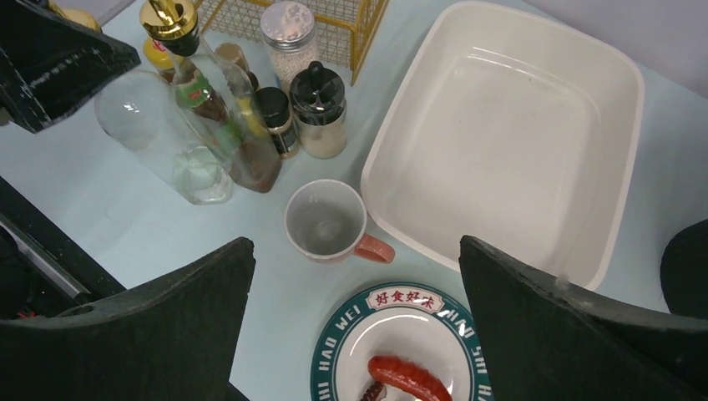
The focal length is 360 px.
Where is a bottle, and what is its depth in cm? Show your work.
Position in the image: (212, 88)
Edge pixels: (182, 111), (244, 74)
Size in pixels = sqrt((244 - 182)^2 + (111 - 74)^2) = 72 px
True size ≈ 6.0 cm
Depth = focal length * true size / size in pixels = 360 * 6.0 / 72 = 30.0 cm
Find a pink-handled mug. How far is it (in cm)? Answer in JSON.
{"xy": [326, 209], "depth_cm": 41.2}
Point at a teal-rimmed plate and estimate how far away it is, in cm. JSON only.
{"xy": [402, 319], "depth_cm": 41.2}
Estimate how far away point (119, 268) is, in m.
0.43
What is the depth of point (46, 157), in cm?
47.7
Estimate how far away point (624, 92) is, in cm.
45.5
